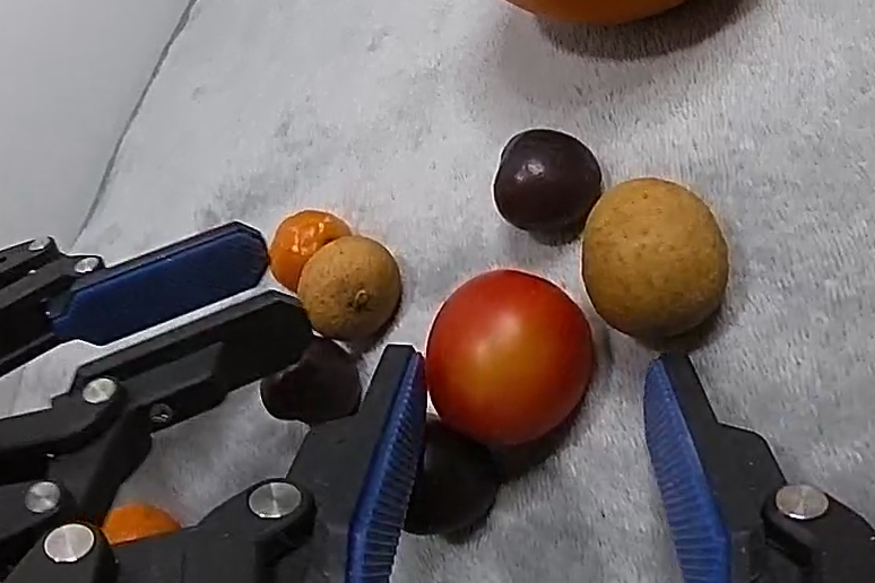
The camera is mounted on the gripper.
Input: If the frame were rotated by one half-turn, where would the red tomato at (511, 354) sit relative to the small brown fruit at (656, 251), left or right?
Output: Right.
Input: If a ripple spread out evenly in all directions from the camera, which object would it pass second, the smaller orange at (304, 231) or the small brown fruit at (656, 251)?
Output: The smaller orange.
Input: If a robot asked for the item further left, in the camera's view, chose wrongly, which did it take, the red tomato at (511, 354) or the smaller orange at (304, 231)?
Output: The red tomato.
Input: Would a line sliding down from the top of the photo reach the red tomato at (511, 354) before the smaller orange at (304, 231)?
Output: No.
Input: If a robot asked for the item further right, in the camera's view, chose wrongly, which did it take, the small brown fruit at (656, 251) or the smaller orange at (304, 231)?
Output: The smaller orange.
